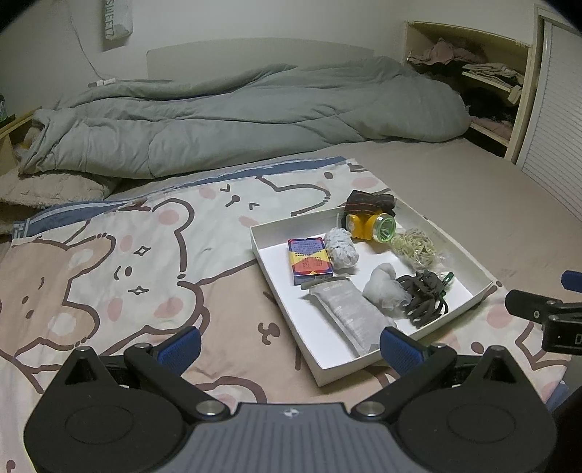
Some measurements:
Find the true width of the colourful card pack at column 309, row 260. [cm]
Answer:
Around 6.0 centimetres, I'd say.
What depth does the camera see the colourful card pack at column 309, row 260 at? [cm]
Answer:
I'd estimate 42.0 centimetres.
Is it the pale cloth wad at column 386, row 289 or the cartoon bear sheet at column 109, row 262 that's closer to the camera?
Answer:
That would be the pale cloth wad.
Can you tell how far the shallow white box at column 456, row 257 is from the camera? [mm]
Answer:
Approximately 413 millimetres.
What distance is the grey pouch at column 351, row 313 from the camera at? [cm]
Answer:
The camera is 34.2 centimetres from the grey pouch at column 351, row 313.
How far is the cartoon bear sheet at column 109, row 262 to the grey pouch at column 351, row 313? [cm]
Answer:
Roughly 44.1 centimetres in a straight line.
